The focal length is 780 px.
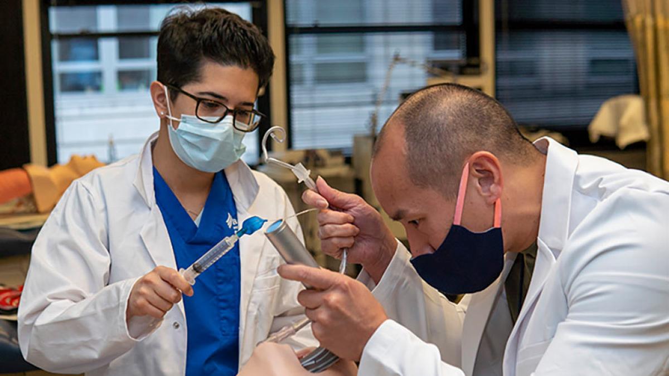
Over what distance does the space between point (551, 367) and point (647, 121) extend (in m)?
3.64

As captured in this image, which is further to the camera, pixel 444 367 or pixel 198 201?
pixel 198 201

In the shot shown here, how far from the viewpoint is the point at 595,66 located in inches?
201

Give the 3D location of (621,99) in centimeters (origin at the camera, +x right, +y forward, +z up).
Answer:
(168, 457, 52)

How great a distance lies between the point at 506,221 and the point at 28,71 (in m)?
3.42

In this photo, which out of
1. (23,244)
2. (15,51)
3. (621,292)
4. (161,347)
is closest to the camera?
(621,292)

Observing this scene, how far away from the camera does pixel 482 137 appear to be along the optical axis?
4.04 feet

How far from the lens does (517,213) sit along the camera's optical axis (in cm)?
125

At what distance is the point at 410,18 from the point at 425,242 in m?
3.68

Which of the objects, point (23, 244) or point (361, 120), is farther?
point (361, 120)

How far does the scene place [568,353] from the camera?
1.08m

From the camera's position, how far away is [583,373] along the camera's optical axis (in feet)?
3.50

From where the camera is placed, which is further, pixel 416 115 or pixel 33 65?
pixel 33 65

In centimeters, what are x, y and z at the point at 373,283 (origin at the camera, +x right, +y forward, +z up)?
(8, 156, -19)

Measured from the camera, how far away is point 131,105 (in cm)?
430

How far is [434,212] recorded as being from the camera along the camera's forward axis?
1238 millimetres

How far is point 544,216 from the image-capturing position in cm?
124

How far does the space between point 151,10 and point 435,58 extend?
1.73 meters

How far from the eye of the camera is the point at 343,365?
1.21 metres

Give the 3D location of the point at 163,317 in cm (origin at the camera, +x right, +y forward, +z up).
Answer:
(-31, 141, -24)

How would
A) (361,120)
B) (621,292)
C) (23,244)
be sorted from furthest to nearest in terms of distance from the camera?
(361,120) > (23,244) > (621,292)

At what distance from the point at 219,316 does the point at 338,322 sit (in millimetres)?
544

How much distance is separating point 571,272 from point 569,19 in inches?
165
